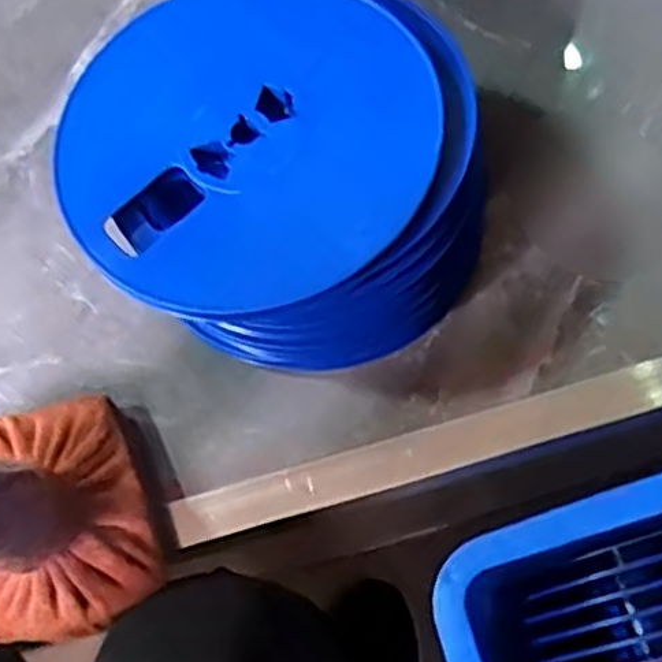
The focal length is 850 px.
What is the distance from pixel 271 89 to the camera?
392 millimetres

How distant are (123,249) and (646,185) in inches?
11.00

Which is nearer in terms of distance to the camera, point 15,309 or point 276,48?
point 276,48

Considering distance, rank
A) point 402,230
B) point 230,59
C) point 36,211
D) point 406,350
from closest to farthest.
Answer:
point 402,230
point 230,59
point 406,350
point 36,211

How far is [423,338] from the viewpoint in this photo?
1.467ft

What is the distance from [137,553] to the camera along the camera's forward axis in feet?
1.333

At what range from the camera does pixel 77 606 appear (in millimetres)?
399

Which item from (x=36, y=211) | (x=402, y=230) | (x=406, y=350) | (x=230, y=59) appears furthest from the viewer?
(x=36, y=211)

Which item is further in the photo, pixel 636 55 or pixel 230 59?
pixel 636 55

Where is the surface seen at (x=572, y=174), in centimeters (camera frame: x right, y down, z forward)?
(13.4, -8.7, 46.9)

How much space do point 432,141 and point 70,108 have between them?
0.170 m

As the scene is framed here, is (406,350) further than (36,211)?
No

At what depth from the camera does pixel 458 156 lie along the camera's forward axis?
14.53 inches

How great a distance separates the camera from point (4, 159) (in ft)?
1.734

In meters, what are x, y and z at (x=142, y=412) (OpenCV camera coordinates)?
(-0.101, 0.044, 0.457)

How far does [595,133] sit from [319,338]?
0.209 metres

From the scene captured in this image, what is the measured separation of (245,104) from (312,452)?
6.93 inches

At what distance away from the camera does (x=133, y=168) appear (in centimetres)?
38.1

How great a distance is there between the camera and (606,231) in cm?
45.2

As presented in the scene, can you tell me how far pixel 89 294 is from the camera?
484 millimetres

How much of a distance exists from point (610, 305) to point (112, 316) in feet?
0.887

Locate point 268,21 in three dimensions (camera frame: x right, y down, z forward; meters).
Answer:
(-0.029, -0.143, 0.392)

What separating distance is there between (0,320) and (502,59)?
32.7 centimetres
